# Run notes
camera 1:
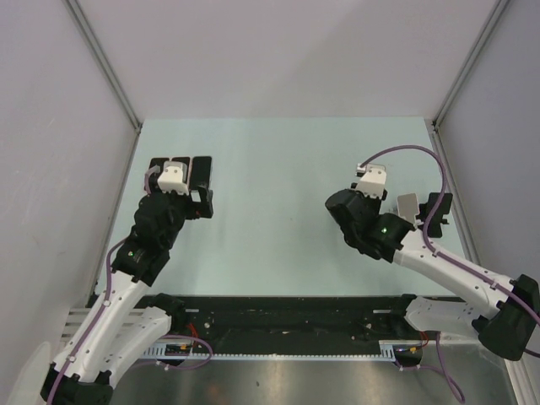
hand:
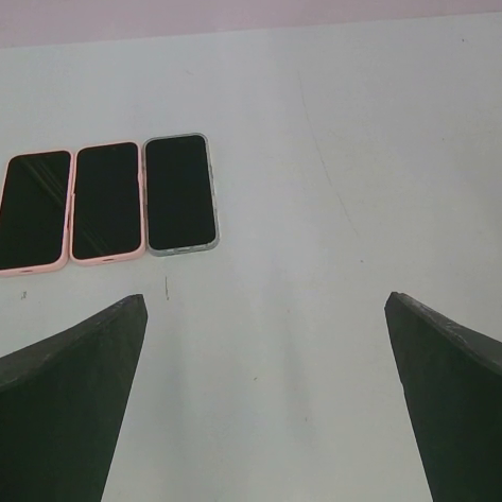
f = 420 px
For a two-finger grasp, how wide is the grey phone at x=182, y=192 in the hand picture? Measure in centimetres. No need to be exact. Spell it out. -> Seven centimetres
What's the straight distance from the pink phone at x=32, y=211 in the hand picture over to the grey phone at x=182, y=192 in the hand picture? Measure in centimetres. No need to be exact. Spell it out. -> Sixteen centimetres
